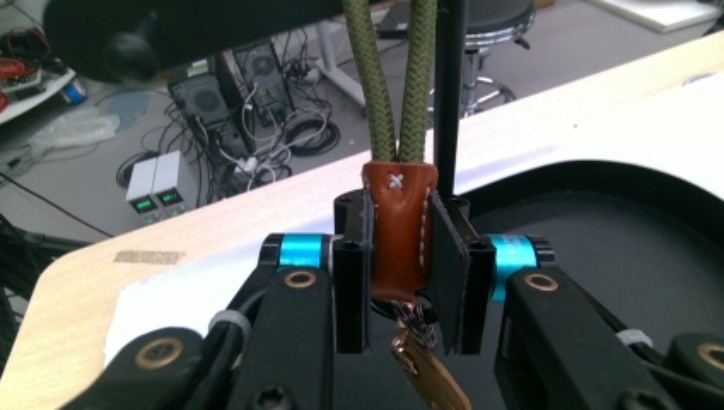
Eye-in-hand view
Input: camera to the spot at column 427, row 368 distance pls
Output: Around 9.5 centimetres.
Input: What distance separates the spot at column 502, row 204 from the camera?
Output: The camera is 26.3 centimetres from the spot at column 502, row 204.
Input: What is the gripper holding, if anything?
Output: It is holding the brown leather part of a keychain with a green cord.
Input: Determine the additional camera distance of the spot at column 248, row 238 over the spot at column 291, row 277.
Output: It's 24.2 centimetres farther away.
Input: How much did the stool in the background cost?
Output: Can't tell from the photo.
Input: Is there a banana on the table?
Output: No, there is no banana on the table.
